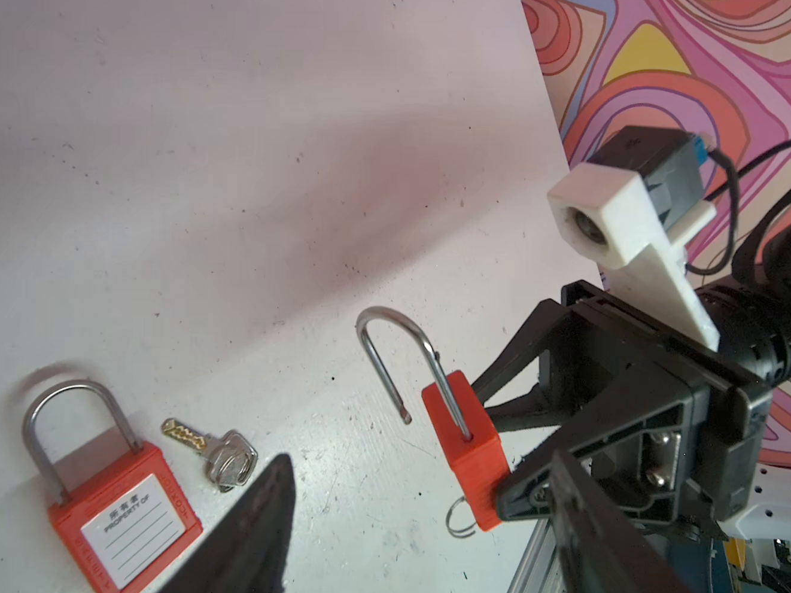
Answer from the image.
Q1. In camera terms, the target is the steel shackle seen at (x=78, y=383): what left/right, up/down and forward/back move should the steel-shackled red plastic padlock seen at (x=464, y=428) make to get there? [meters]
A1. 0.161 to the left, 0.010 up and 0.019 forward

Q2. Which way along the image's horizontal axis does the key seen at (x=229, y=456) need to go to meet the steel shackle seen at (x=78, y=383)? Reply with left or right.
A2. left

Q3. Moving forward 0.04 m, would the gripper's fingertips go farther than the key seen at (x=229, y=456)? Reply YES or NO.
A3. NO

